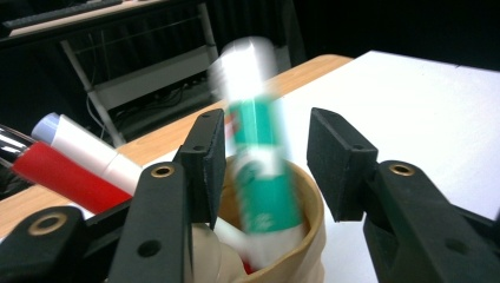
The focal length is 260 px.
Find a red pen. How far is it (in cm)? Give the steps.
Pixel: (33, 160)
Edges: (51, 189), (66, 158)
Apparent size = sqrt((66 - 51)**2 + (189 - 158)**2) = 34 px
Actual size ~ 1.1 cm
Distance from the camera = focal length * actual size / apparent size = 260 * 1.1 / 34 = 8.4 cm
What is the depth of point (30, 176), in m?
0.080
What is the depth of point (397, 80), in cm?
33.3
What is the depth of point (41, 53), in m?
1.282
